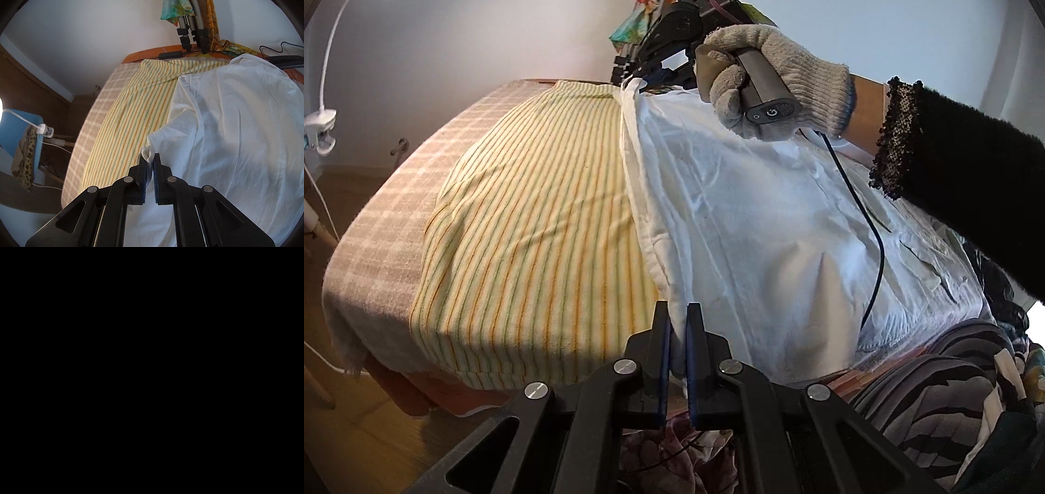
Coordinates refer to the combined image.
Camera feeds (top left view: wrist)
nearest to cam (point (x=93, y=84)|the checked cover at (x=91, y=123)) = checked cover at (x=91, y=123)
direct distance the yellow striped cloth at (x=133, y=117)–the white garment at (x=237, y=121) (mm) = 192
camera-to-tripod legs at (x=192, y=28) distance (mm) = 193
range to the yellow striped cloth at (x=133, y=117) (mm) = 236
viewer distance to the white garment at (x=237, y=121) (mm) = 139
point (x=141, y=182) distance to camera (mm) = 77
